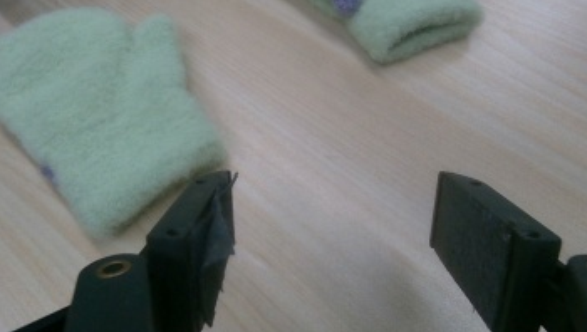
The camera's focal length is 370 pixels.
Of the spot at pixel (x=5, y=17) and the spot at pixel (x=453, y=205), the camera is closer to the spot at pixel (x=453, y=205).
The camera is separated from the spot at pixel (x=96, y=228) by 13.5 centimeters.
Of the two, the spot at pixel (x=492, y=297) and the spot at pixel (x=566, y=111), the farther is the spot at pixel (x=566, y=111).
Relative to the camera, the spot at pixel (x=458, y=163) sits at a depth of 14.2 centimeters.
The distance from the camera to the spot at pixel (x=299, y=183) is 14.4 centimeters.
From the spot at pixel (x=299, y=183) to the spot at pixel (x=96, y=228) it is 7.7 centimeters.
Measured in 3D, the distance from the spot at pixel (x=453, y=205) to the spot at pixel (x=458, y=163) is 6.1 centimeters.
